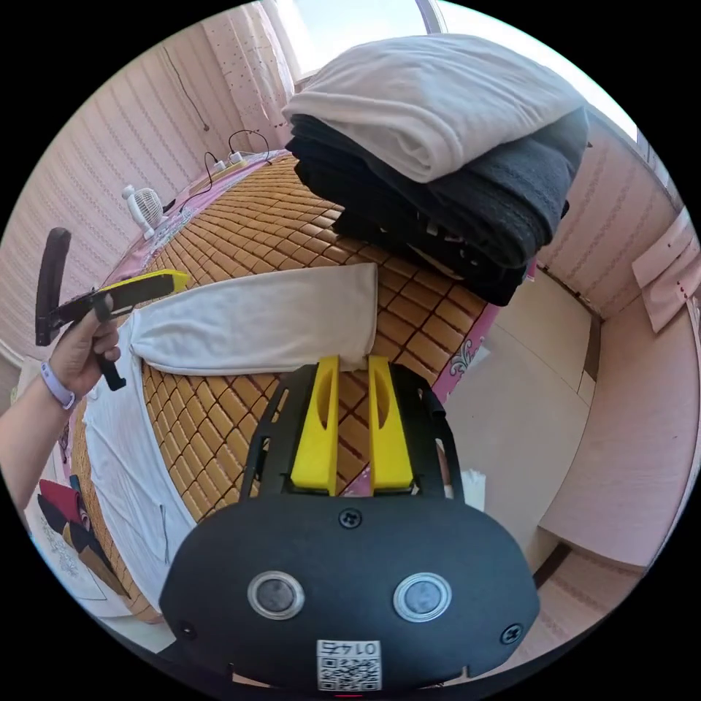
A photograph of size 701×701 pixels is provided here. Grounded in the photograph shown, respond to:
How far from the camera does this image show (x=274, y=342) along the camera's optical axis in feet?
0.633

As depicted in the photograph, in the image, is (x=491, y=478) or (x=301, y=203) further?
(x=491, y=478)

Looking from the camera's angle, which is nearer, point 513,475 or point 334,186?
point 334,186

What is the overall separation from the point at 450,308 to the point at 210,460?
276 millimetres

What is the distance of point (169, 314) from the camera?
25.1cm

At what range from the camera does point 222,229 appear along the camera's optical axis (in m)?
0.320

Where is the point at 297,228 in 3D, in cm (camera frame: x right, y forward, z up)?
(-7.8, 25.5, 18.6)

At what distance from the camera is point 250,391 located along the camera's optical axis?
0.592 feet

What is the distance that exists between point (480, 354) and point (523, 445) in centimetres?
37.5

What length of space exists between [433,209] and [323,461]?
0.121 metres

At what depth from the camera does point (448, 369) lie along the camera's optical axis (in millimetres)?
161

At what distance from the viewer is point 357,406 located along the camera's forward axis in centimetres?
15.7

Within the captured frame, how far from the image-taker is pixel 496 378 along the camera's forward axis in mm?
630

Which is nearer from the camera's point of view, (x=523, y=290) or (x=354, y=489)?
(x=354, y=489)

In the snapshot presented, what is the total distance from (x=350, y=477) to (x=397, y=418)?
0.305ft

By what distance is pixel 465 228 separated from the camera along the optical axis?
77 mm

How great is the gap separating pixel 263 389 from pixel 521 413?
0.811 m

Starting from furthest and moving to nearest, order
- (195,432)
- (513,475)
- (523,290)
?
1. (523,290)
2. (513,475)
3. (195,432)

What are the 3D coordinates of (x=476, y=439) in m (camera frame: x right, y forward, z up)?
(0.418, 0.584, -0.274)

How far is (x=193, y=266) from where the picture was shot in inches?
11.58

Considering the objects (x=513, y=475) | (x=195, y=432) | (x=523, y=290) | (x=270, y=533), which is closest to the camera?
(x=270, y=533)

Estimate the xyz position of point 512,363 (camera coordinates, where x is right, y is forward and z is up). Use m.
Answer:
(0.600, 0.631, -0.019)

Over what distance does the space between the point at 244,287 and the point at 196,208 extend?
623 mm
